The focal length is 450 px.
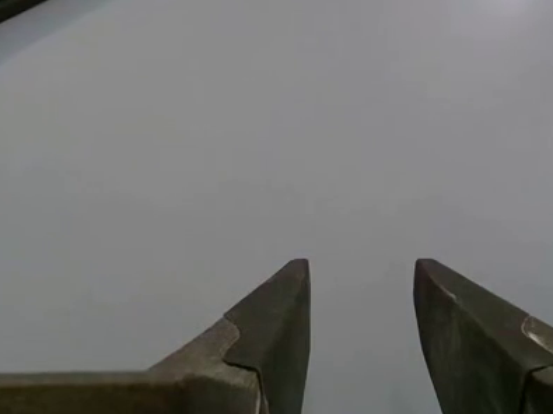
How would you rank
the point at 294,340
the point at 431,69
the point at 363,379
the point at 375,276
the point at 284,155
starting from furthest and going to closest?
the point at 431,69
the point at 284,155
the point at 375,276
the point at 363,379
the point at 294,340

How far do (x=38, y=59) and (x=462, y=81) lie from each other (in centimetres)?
24.1

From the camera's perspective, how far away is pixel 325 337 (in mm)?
157

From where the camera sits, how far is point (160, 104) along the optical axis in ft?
0.756

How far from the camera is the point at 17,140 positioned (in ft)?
0.675

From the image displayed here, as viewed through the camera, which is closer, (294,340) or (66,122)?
(294,340)

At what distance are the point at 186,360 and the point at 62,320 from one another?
10.9 centimetres

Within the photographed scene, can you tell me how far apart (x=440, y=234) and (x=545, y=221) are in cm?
5.6

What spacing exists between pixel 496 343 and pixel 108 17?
0.940 feet

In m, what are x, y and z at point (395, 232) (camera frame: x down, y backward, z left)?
(0.011, -0.190, -0.051)

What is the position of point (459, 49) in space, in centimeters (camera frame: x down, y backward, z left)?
(-10.8, -29.8, -12.6)

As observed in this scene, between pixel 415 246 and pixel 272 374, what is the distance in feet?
0.444

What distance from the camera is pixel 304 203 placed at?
19.6 centimetres

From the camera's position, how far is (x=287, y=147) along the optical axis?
219mm

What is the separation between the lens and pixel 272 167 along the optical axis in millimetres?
209

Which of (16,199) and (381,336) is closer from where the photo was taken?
(381,336)

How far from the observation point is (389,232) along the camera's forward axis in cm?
19.0

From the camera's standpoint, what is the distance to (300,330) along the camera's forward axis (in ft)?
0.284

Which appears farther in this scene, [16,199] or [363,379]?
[16,199]

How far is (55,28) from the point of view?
10.45 inches

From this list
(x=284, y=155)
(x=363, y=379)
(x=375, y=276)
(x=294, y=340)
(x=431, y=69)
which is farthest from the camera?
(x=431, y=69)

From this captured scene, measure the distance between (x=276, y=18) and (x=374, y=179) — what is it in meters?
0.150

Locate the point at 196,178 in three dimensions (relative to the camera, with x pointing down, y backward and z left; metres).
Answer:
(-0.012, -0.201, 0.034)
